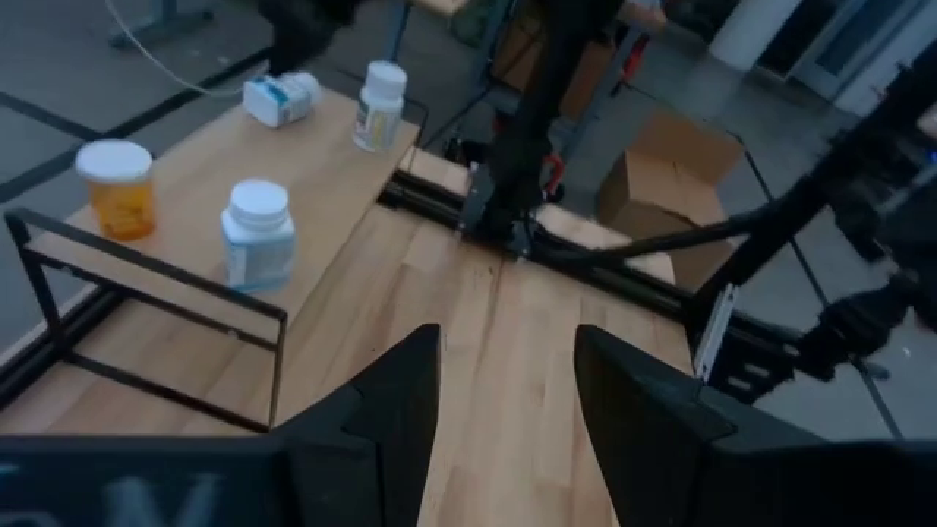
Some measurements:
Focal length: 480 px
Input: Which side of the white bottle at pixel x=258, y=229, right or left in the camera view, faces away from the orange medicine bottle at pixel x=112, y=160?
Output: Right.
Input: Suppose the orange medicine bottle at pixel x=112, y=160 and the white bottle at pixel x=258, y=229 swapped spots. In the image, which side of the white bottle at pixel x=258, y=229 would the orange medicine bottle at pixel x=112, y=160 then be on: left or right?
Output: Right.
